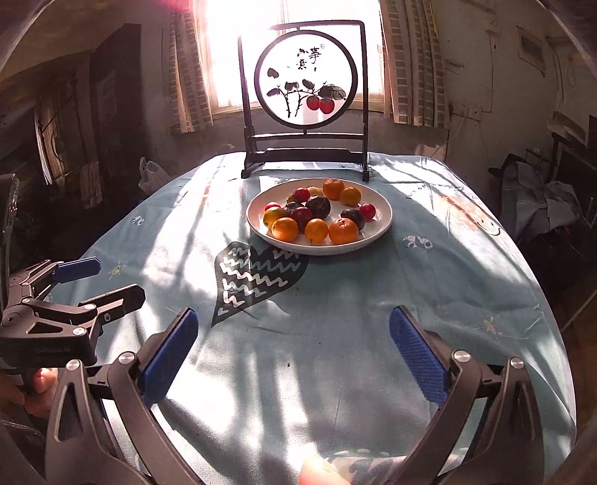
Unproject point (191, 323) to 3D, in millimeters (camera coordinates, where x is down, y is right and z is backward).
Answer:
(38, -49, -97)

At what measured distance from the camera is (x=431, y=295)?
0.821 feet

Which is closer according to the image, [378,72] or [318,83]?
[318,83]

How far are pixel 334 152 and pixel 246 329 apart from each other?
1.788ft

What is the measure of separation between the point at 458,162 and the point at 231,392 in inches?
55.76

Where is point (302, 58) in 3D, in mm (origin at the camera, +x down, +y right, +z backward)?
(-500, 19, -471)

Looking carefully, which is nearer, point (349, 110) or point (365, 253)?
point (365, 253)

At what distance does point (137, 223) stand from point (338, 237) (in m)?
0.468

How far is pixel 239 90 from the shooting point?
1.110 m

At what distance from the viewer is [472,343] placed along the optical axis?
0.573ft

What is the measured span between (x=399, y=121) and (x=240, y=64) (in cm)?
71.3

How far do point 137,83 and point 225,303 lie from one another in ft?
6.075

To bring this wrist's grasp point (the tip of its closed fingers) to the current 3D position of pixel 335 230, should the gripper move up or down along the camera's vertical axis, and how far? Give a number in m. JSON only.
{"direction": "up", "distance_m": 0.055}

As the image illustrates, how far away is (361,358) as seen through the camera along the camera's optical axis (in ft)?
0.664

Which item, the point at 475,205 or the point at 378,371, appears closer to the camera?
the point at 378,371

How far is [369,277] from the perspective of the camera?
0.962 feet

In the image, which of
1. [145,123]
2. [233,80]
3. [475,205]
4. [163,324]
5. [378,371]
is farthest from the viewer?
[145,123]

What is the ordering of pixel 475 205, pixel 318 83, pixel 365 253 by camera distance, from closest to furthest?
pixel 365 253 → pixel 475 205 → pixel 318 83

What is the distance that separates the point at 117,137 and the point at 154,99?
0.393m

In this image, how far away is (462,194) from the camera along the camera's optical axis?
18.06 inches

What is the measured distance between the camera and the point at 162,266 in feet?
1.135

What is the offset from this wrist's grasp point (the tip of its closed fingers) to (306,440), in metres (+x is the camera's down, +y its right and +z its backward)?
(0.129, 0.008, -0.011)

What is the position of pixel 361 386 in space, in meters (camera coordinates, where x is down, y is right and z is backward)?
(0.133, 0.062, -0.177)

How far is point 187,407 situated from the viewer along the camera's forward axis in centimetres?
16.3

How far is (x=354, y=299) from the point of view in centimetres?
26.8

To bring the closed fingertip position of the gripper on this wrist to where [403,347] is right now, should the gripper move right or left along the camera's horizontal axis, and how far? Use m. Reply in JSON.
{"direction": "right", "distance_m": 0.050}

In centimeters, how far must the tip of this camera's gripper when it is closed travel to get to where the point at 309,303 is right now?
14.9
